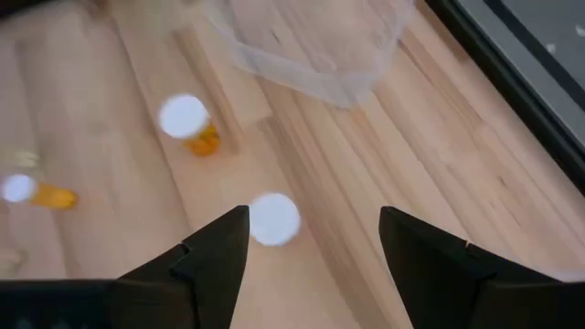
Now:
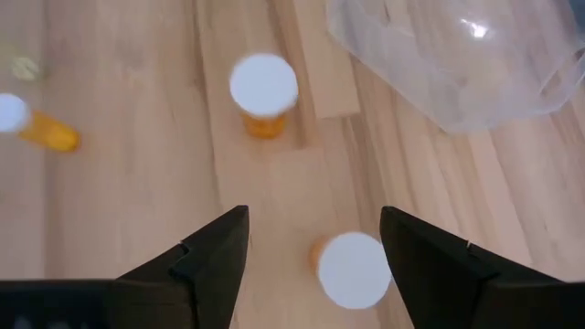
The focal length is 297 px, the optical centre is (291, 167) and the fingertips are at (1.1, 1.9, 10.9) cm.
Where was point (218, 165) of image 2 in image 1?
[179, 187]
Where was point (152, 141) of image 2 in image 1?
[127, 183]
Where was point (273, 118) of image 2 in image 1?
[196, 137]
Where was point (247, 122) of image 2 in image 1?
[188, 147]
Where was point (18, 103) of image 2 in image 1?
[27, 180]
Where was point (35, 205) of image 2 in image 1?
[53, 252]
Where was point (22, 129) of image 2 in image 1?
[32, 197]
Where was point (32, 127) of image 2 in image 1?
[39, 194]
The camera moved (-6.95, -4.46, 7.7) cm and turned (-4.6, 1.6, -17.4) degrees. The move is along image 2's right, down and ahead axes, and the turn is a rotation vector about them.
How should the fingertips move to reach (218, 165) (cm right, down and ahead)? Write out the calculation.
In image 1: (179, 187)
Lens distortion: small
Corrected for the turn = (179, 187) rotated by (4.6, -1.6, 17.4) degrees = (172, 127)
Shift in x = 172 − 218 = -46 px
Pixels from centre = 172 − 291 = -119 px
Depth = (focal length × move right − pixels from centre × move ahead) ÷ shift = (297 × (-6.95) − (-119) × 7.7) ÷ (-46) = (-2064.15 − (-916.3)) ÷ (-46) = -1147.85 ÷ (-46) = 25.0 cm
Right of the camera = (x − centre x) × depth ÷ focal length = (218 − 291) × 25.0 ÷ 297 = -6.1 cm
Down from the camera = (y − centre y) × depth ÷ focal length = (165 − 167) × 25.0 ÷ 297 = -0.2 cm
Offset = (right, down, depth) − fingertips = (-6.1, -0.2, 25.0) − (1.1, 1.9, 10.9) = (-7.2, -2.1, 14.1) cm
If I closed now, would that point be between the fingertips? no
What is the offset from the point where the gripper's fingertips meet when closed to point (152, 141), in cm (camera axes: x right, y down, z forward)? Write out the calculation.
In image 1: (127, 183)
Lens distortion: small
Corrected for the turn = (127, 183) rotated by (4.6, -1.6, 17.4) degrees = (122, 107)
Shift in y = 107 − 141 = -34 px
Pixels from centre = 107 − 167 = -60 px
Depth = (focal length × move down − pixels from centre × move ahead) ÷ shift = (297 × (-4.46) − (-60) × 7.7) ÷ (-34) = (-1324.62 − (-462)) ÷ (-34) = -862.62 ÷ (-34) = 25.4 cm
Right of the camera = (x − centre x) × depth ÷ focal length = (152 − 291) × 25.4 ÷ 297 = -11.9 cm
Down from the camera = (y − centre y) × depth ÷ focal length = (141 − 167) × 25.4 ÷ 297 = -2.2 cm
Offset = (right, down, depth) − fingertips = (-11.9, -2.2, 25.4) − (1.1, 1.9, 10.9) = (-13.0, -4.1, 14.5) cm
If I closed now, would that point be between the fingertips? no
